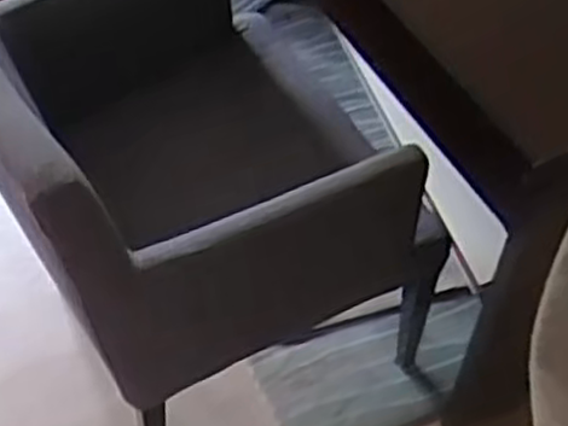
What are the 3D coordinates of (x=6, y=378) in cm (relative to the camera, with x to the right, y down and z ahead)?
(-50.6, 30.1, 151.0)

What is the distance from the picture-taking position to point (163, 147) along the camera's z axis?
62.40 inches

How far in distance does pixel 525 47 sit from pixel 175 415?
3.624ft

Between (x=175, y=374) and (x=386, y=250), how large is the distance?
1.083 feet

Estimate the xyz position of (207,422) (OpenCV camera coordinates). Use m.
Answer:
(-0.135, 0.372, 1.495)

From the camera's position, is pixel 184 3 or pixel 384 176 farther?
pixel 184 3

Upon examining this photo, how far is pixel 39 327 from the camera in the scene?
1.552m

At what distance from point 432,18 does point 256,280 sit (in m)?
0.928

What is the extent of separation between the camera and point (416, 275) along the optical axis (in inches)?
50.24

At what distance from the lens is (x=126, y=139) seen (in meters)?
1.535

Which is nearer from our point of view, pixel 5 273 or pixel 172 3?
pixel 172 3

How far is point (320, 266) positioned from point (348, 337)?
1.617ft

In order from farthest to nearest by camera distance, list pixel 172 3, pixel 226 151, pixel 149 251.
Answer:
pixel 226 151 → pixel 172 3 → pixel 149 251

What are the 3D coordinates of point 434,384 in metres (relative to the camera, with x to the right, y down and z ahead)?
(0.263, 0.304, 1.545)

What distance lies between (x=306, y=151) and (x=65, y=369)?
63.8 centimetres

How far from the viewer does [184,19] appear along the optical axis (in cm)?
144.9

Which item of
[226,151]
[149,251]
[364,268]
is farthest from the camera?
[226,151]

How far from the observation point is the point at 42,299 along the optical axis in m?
1.567

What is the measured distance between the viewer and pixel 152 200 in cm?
163.5

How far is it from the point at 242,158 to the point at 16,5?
1.872ft

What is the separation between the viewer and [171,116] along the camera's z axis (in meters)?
1.560

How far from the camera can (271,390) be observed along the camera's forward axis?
1529 millimetres

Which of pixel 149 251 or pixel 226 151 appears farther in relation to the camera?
pixel 226 151
